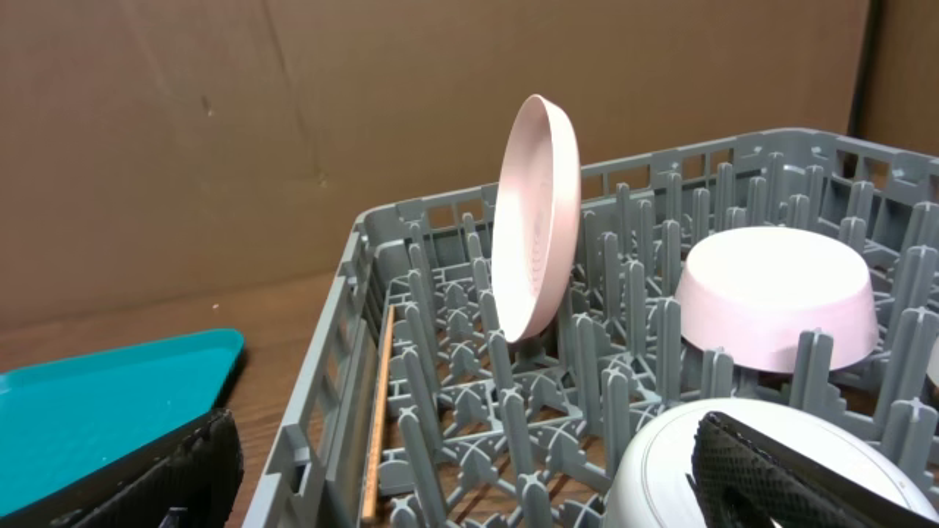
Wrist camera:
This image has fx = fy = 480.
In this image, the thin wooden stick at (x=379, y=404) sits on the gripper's left.
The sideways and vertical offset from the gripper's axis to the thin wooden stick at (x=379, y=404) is 64 millimeters to the left and 168 millimeters down.
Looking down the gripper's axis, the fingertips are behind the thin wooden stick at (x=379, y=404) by 202 millimeters.
